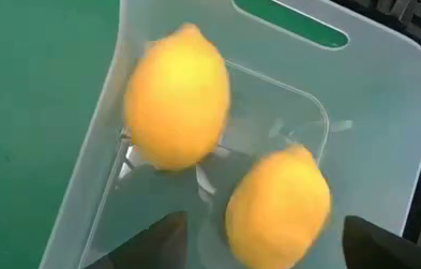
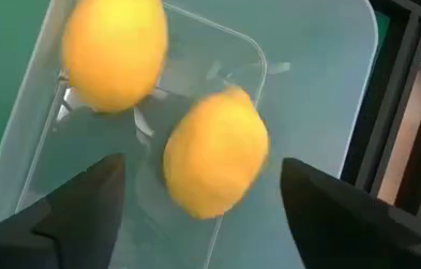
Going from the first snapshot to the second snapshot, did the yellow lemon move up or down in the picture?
up
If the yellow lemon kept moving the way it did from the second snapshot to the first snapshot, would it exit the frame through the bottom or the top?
the bottom
